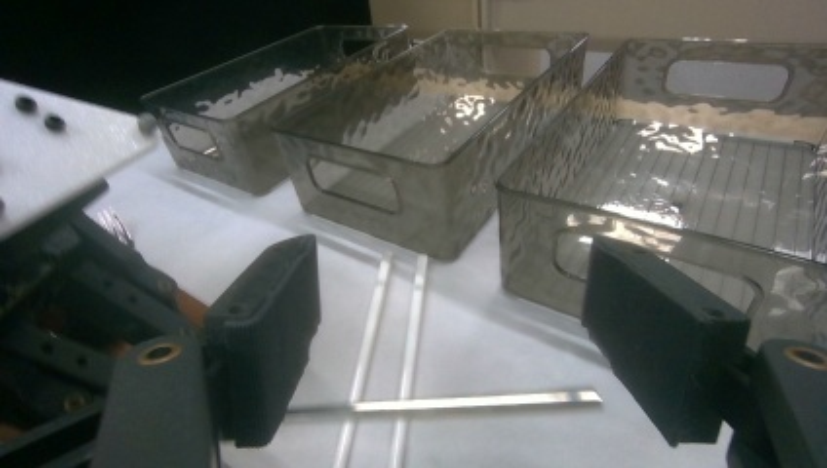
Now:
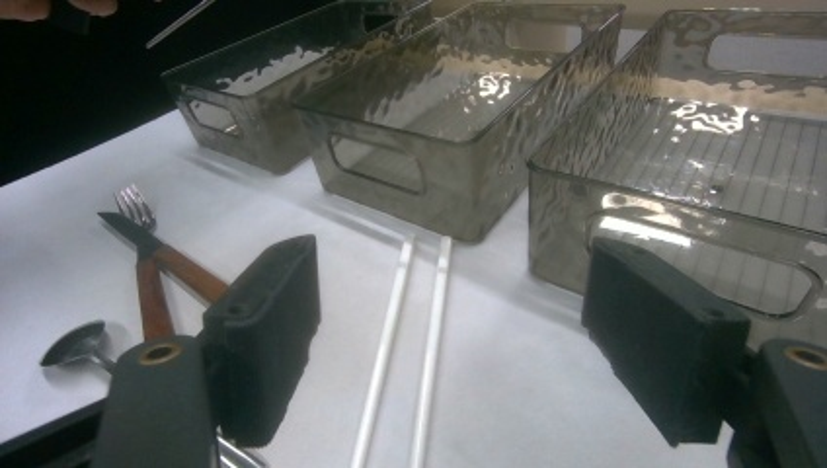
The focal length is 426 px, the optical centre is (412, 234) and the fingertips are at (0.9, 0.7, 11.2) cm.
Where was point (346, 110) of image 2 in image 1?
[324, 133]
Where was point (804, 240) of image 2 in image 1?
[752, 255]
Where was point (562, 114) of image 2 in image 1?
[532, 135]
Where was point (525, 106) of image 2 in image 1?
[495, 128]
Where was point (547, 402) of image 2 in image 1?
[519, 412]
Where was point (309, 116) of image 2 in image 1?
[287, 139]
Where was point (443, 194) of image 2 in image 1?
[419, 213]
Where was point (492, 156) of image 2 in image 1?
[465, 177]
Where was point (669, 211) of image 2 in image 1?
[629, 228]
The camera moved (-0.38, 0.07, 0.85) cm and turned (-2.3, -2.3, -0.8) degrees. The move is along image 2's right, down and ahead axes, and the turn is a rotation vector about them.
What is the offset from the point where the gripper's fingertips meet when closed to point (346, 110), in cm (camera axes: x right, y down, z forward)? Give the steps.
In image 1: (324, 133)
Lens distortion: small
Corrected for the turn = (324, 133) rotated by (2.3, 2.3, 0.8) degrees = (342, 114)
Parallax in x = 342 - 346 = -4 px, too small to triangulate
Estimated depth ≈ 35.0 cm
Right of the camera = (x - centre x) * depth / focal length = (346 - 412) * 35.0 / 426 = -5.4 cm
Down from the camera = (y - centre y) * depth / focal length = (110 - 234) * 35.0 / 426 = -10.2 cm
From the fingertips = (right, down, depth) - fingertips = (-5.4, -10.2, 35.0) - (0.9, 0.7, 11.2) = (-6.3, -10.9, 23.8) cm
If I closed now, would that point be between the fingertips? no
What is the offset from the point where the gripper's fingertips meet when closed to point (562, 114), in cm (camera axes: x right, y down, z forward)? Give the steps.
In image 1: (532, 135)
Lens distortion: small
Corrected for the turn = (532, 135) rotated by (2.3, 2.3, 0.8) degrees = (554, 117)
Parallax in x = 554 - 562 = -8 px, too small to triangulate
Estimated depth ≈ 32.4 cm
Right of the camera = (x - centre x) * depth / focal length = (562 - 412) * 32.4 / 426 = 11.4 cm
Down from the camera = (y - centre y) * depth / focal length = (114 - 234) * 32.4 / 426 = -9.1 cm
From the fingertips = (right, down, depth) - fingertips = (11.4, -9.1, 32.4) - (0.9, 0.7, 11.2) = (10.5, -9.8, 21.2) cm
If I closed now, would that point be between the fingertips? no
